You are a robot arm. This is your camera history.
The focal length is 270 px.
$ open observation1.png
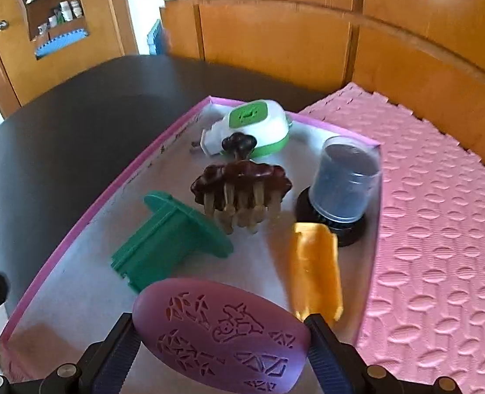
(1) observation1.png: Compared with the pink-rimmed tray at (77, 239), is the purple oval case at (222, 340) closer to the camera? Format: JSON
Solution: {"estimate": true}
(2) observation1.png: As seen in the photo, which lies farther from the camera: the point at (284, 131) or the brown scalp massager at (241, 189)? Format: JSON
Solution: {"estimate": "point at (284, 131)"}
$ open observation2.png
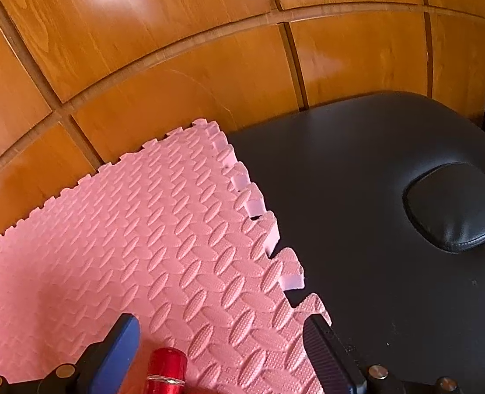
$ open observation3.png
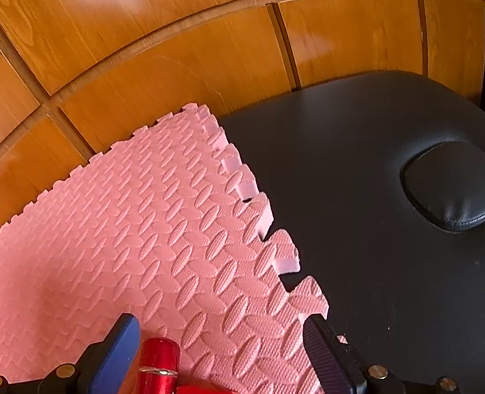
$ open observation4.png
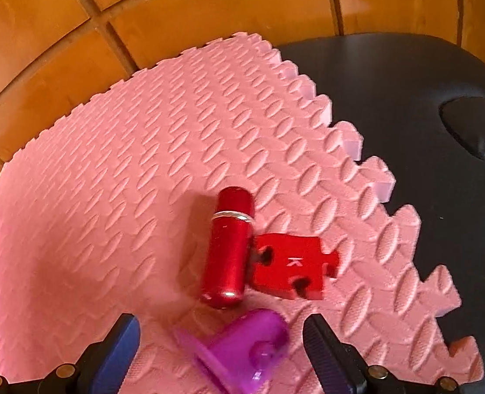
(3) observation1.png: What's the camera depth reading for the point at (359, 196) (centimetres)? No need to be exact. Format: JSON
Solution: {"estimate_cm": 16}
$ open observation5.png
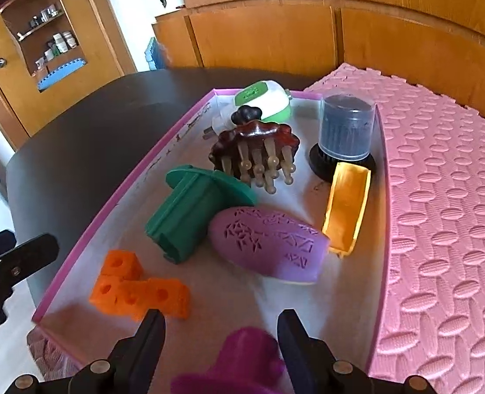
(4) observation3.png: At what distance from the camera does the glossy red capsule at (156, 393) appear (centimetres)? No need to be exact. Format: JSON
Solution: {"estimate_cm": 12}
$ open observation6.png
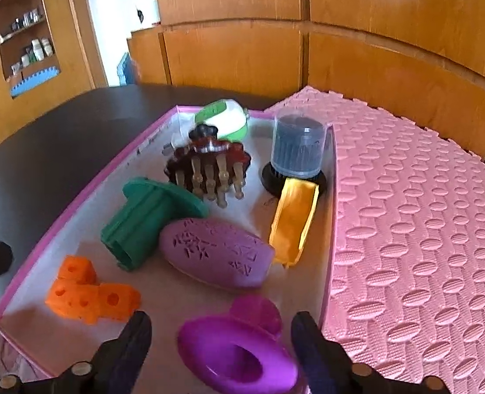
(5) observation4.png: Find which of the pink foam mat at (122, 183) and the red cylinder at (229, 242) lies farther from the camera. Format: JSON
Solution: {"estimate": "pink foam mat"}
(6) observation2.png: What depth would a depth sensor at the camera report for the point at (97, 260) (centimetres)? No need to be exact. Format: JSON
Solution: {"estimate_cm": 26}
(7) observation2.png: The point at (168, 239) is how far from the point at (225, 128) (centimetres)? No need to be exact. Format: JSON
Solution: {"estimate_cm": 27}
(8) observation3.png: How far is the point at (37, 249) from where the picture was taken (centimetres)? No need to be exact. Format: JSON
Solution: {"estimate_cm": 29}
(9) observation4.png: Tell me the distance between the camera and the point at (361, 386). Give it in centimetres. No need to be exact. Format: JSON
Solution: {"estimate_cm": 6}
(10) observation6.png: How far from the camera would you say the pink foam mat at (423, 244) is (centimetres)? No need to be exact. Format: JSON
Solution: {"estimate_cm": 19}
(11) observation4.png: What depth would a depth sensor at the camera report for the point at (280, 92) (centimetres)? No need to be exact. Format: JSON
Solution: {"estimate_cm": 26}
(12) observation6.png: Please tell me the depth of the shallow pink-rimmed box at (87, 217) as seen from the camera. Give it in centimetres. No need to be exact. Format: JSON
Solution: {"estimate_cm": 20}
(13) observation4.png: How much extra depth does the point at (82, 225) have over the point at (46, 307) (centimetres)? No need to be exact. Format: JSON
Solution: {"estimate_cm": 5}
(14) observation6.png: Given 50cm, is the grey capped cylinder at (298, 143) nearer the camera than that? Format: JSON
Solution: {"estimate": true}
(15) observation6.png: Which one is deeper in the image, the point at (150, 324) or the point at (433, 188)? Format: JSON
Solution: {"estimate": "point at (433, 188)"}
